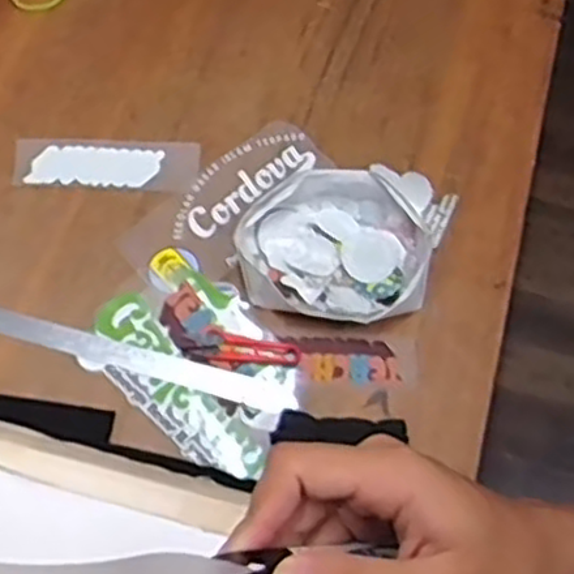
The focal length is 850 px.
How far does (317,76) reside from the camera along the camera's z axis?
100.9 centimetres

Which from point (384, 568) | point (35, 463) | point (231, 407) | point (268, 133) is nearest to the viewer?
point (384, 568)

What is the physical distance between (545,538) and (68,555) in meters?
0.43

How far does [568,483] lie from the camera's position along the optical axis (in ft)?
5.26

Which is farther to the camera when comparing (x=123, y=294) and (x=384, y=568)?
(x=123, y=294)

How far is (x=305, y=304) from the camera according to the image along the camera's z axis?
0.87 m

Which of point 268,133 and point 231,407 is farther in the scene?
point 268,133

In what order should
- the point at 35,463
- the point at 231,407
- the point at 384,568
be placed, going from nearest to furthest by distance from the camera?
1. the point at 384,568
2. the point at 35,463
3. the point at 231,407

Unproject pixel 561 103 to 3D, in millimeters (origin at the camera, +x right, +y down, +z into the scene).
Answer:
(655, -437, 1979)

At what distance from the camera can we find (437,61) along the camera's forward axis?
3.338 feet

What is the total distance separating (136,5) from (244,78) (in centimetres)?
17.1

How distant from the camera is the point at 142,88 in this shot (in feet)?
3.30

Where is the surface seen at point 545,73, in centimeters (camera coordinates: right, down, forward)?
(31.2, -25.7, 99.8)

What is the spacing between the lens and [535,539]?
33.0 centimetres

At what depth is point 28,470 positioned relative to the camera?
672mm

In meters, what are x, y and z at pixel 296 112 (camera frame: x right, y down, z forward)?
(0.012, -0.204, 0.993)

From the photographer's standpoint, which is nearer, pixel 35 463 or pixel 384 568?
pixel 384 568

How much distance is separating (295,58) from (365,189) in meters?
0.21

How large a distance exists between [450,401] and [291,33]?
48.2 centimetres

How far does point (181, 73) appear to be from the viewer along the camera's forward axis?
101.0 centimetres

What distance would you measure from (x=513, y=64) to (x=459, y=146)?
0.431 ft

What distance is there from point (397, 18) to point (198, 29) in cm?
24.3

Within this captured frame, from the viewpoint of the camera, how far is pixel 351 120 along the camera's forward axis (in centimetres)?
99.0
